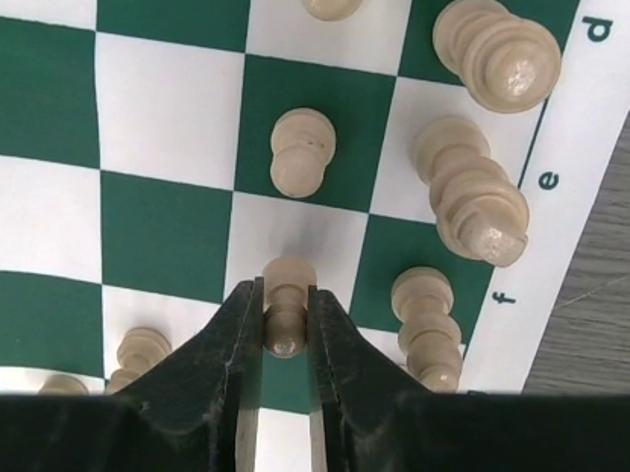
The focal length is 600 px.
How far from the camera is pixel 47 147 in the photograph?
0.157 metres

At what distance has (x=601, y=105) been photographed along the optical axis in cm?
14.4

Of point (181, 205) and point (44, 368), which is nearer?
point (181, 205)

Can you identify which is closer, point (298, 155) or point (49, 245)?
point (298, 155)

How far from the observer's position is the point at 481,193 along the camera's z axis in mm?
108

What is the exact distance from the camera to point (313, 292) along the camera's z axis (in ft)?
0.459

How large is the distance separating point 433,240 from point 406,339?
0.099 feet

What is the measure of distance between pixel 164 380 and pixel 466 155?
7.8cm

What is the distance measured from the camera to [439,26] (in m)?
0.132

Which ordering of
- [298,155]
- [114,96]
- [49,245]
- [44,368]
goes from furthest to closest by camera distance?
1. [44,368]
2. [49,245]
3. [114,96]
4. [298,155]

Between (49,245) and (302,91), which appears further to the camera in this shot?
(49,245)

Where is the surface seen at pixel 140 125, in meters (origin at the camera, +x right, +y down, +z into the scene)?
(-0.045, -0.029, 0.153)

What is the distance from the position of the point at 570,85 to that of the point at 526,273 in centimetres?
5.2

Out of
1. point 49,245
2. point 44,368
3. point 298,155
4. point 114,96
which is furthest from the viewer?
point 44,368

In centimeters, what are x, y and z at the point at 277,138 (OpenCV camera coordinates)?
(-0.9, -2.4, 14.5)

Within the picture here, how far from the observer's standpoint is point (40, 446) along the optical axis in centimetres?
3.2

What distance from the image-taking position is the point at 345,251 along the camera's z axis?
16.6 centimetres

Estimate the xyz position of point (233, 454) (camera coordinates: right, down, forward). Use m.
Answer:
(-0.011, 0.030, 0.081)

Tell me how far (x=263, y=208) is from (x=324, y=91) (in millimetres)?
36

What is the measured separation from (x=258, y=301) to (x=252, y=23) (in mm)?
65

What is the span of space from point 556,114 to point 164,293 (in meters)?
0.118

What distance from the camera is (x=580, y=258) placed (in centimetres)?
16.4

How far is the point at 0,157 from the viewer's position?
6.25 inches
